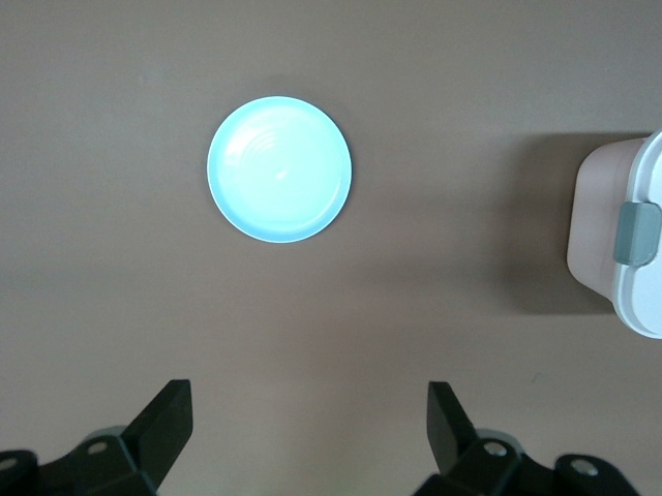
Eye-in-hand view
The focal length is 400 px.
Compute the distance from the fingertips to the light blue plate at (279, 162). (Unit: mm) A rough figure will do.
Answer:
407 mm
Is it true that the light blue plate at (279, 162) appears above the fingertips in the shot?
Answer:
yes
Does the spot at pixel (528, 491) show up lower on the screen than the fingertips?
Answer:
yes
